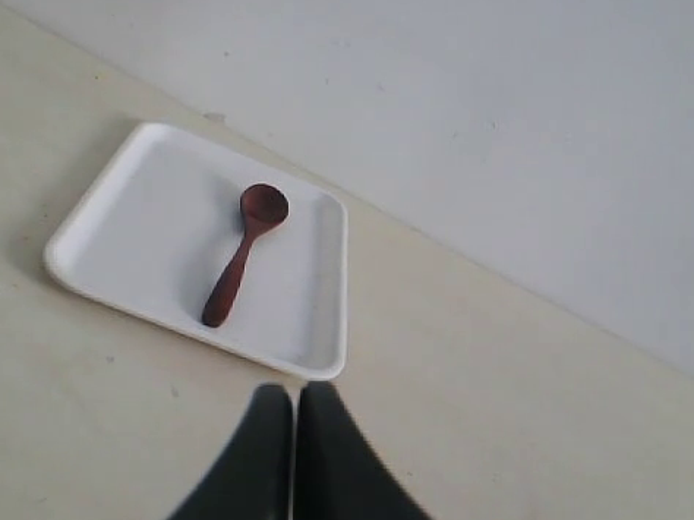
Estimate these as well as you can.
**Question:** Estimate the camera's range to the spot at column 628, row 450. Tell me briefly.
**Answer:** Roughly 0.55 meters from the viewpoint.

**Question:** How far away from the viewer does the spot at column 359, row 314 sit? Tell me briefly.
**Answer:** Depth: 0.53 meters.

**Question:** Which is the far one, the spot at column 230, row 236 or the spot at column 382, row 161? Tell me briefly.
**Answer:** The spot at column 382, row 161.

